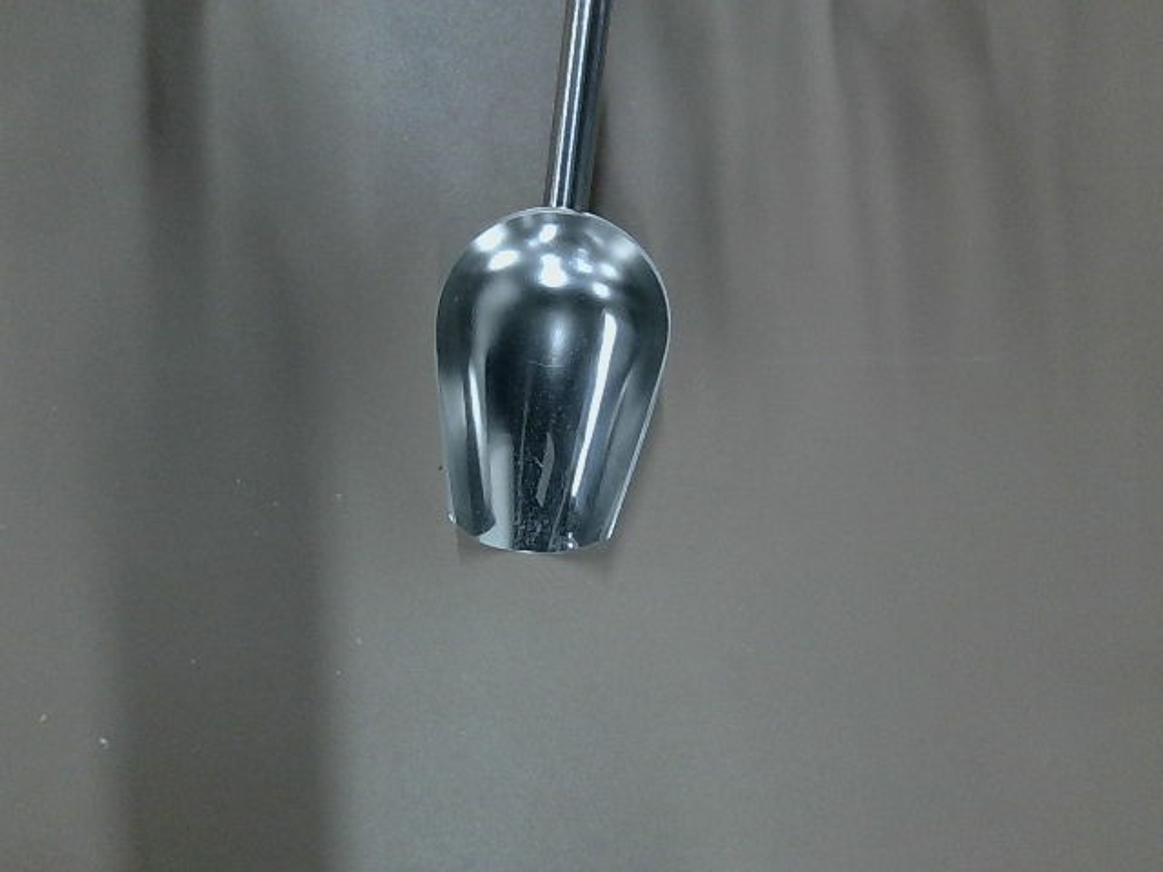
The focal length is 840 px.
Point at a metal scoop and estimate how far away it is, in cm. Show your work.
Position in the image: (555, 313)
Edges: (449, 276), (658, 276)
Apparent size = 658 - 449 = 209 px
Physical size ≈ 8.5 cm
Depth = focal length · physical size / apparent size = 840 · 8.5 / 209 = 34.2 cm
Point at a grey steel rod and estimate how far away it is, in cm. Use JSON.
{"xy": [564, 189], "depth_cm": 34.2}
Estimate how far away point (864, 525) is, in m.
0.394
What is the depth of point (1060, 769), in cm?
40.0
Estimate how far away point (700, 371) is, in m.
0.390
